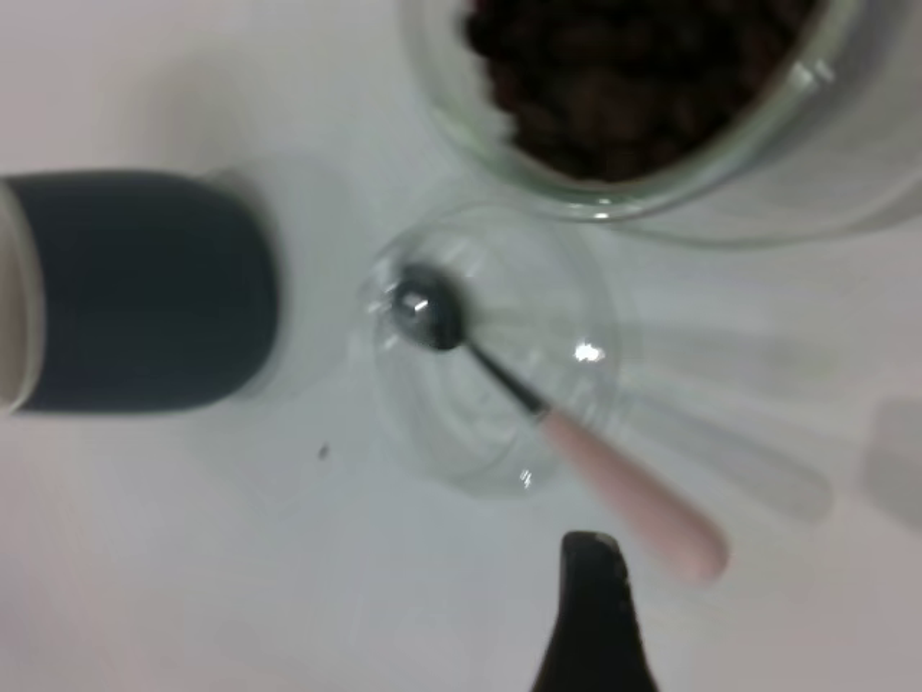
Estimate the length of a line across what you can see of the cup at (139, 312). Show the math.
True span ≈ 8.4 cm
Opposite edges: (139, 172), (139, 411)
Apparent span = 411 − 172 = 239 px
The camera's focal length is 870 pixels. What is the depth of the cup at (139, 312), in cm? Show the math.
Distance from the camera = focal length × true span ÷ apparent span = 870 × 8.4 ÷ 239 = 30.6 cm
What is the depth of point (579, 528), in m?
0.247
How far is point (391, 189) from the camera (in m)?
0.282
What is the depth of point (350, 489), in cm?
31.6
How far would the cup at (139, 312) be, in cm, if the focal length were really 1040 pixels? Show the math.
Distance from the camera = focal length × true span ÷ apparent span = 1040 × 8.4 ÷ 239 = 36.6 cm
